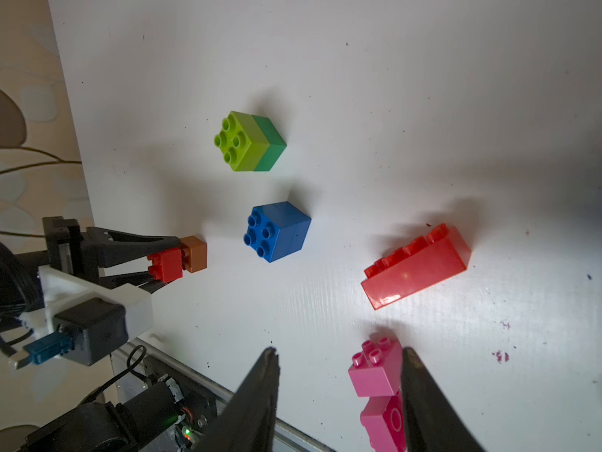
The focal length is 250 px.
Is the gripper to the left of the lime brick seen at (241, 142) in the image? No
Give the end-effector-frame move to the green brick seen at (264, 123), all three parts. 2.6 inches left, 2.4 inches up, 6.5 inches forward
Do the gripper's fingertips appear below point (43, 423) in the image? No
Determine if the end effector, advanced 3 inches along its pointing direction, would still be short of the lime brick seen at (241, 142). Yes
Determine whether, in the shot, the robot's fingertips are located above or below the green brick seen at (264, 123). Below
